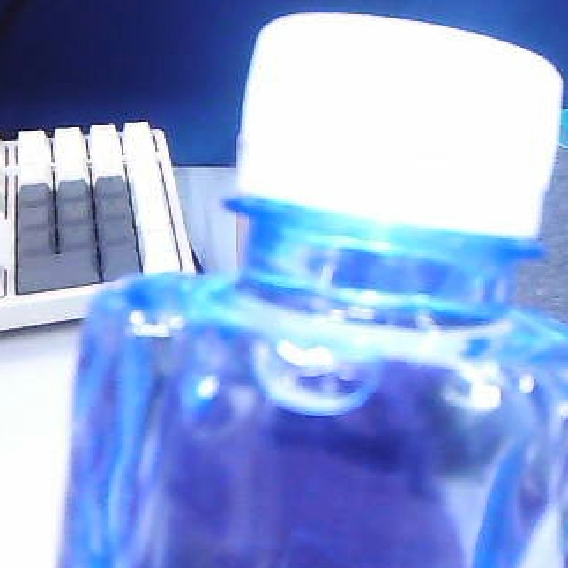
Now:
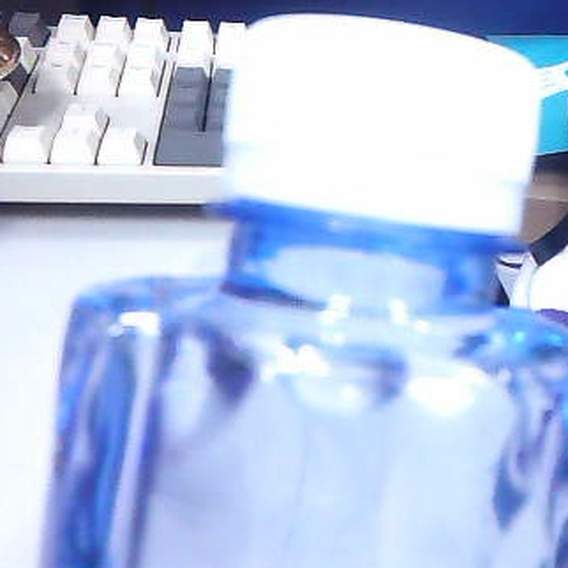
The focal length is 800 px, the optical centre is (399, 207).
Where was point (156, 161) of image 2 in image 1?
[18, 290]
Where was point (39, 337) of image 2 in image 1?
out of view
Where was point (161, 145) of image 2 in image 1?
[20, 274]
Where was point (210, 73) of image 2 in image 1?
[54, 185]
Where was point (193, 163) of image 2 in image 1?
[54, 287]
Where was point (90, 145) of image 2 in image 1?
out of view
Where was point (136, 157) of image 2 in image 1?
out of view
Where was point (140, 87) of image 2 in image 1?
out of view
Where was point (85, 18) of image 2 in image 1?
out of view
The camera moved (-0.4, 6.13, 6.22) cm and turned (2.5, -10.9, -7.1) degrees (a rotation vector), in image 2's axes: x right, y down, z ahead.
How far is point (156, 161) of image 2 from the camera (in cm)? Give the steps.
In image 1: (18, 290)
Lens distortion: small
Corrected for the turn = (18, 290) rotated by (-2.5, 10.9, 7.1) degrees = (181, 283)
Parallax in y = 283 − 161 = 122 px
Pixels from centre = 283 − 207 = 76 px
Depth = (focal length × move down − pixels from centre × move ahead) / parallax = (800 × 6.13 − 76 × 6.22) / 122 = (4904 − 472.72) / 122 = 4431.28 / 122 = 36.3 cm
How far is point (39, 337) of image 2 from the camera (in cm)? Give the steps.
In image 1: out of view, so can't triangulate
Depth by eye ≈ 30.3 cm
